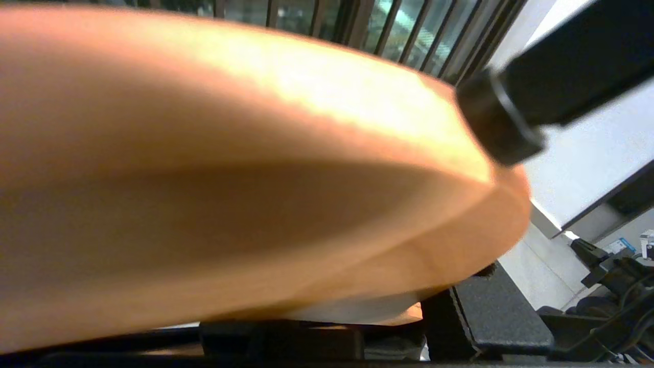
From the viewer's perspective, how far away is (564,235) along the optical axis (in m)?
1.553

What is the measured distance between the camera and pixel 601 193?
1.333 meters

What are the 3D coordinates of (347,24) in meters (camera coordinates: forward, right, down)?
(0.927, 0.047, -0.448)

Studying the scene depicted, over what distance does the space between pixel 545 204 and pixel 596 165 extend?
0.273 metres

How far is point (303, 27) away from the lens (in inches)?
34.57

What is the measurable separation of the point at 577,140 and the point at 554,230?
0.430 m

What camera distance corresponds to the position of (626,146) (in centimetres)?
121.4

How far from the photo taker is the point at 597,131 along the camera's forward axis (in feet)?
4.177

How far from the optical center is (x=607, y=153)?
49.91 inches

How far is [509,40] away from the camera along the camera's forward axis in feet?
4.514

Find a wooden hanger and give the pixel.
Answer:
[229, 168]

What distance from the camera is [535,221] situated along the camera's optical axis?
1.578 m

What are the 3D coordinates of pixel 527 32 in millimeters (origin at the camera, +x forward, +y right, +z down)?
(1318, 775, -605)
